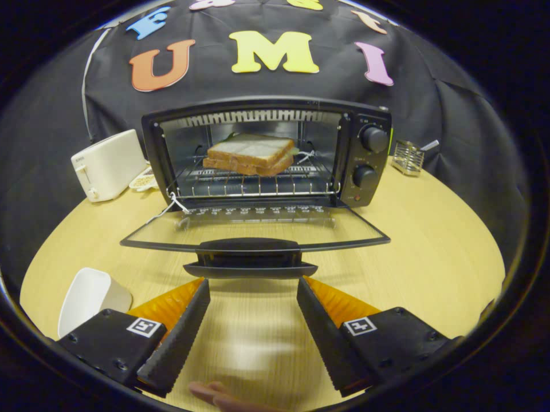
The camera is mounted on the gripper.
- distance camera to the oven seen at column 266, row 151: 23.0 cm.
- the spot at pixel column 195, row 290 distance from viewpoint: 11.3 cm.
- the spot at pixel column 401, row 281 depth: 17.9 cm.
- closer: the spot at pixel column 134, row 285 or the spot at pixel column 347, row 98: The spot at pixel column 134, row 285.
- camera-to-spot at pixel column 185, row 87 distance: 51.9 cm.
